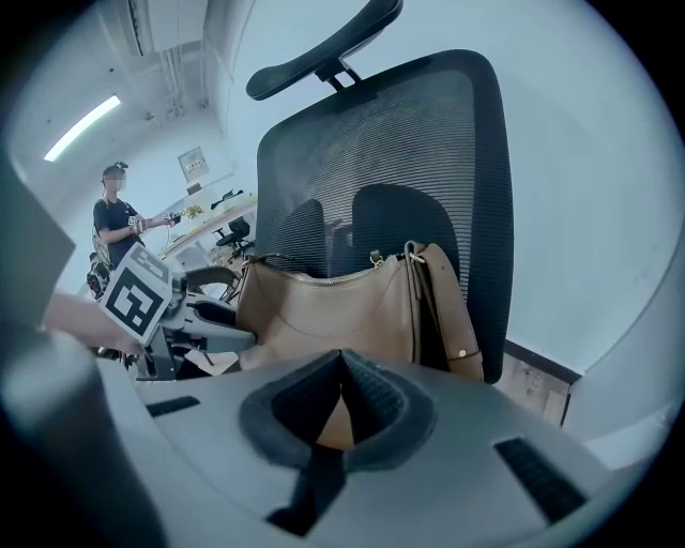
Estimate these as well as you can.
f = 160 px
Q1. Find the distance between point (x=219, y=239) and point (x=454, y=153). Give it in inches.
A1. The distance is about 133.4 inches.

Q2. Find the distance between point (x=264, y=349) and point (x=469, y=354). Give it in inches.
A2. The distance is about 9.6 inches.

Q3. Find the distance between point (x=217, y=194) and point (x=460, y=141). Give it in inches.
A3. The distance is about 141.9 inches.

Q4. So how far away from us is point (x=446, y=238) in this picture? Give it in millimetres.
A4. 157 millimetres or so.

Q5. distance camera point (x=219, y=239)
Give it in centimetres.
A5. Roughly 252.1 centimetres.

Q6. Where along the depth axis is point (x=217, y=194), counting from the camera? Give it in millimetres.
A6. Looks like 2414 millimetres.

